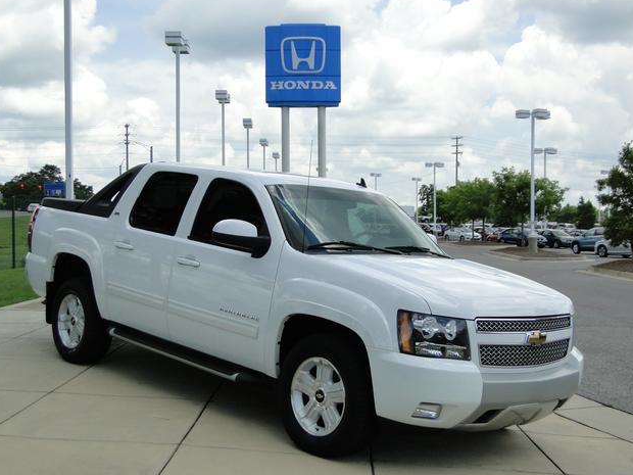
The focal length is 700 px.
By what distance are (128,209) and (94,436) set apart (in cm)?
232

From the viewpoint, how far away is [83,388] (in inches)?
240

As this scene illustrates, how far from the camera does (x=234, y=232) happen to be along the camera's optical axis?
496cm

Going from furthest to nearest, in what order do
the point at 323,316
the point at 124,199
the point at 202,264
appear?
the point at 124,199, the point at 202,264, the point at 323,316

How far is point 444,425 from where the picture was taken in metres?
4.29

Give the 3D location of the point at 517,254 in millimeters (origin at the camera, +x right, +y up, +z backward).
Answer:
(10609, -917, -37281)

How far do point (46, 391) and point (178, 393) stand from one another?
1098 mm

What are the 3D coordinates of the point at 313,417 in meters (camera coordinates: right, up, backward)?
(-0.02, -1.20, -4.73)

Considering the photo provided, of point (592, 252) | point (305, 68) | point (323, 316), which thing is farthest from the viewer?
point (592, 252)

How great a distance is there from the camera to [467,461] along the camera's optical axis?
4.85 m

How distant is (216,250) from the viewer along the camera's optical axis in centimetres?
545

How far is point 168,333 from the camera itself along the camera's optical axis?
5816mm

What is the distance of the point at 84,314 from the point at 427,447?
11.5ft

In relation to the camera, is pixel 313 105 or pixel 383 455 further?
pixel 313 105

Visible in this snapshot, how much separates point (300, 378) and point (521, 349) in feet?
4.78

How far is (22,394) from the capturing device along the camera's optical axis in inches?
231

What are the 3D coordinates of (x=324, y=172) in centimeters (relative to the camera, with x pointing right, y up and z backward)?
(25, 215, -2317)

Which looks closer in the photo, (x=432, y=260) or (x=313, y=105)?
(x=432, y=260)

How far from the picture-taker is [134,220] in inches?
253

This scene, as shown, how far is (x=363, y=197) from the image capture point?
6106 millimetres

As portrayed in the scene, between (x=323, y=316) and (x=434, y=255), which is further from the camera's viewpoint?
(x=434, y=255)

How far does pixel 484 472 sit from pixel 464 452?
0.41 metres

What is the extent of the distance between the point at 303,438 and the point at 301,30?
64.7 feet
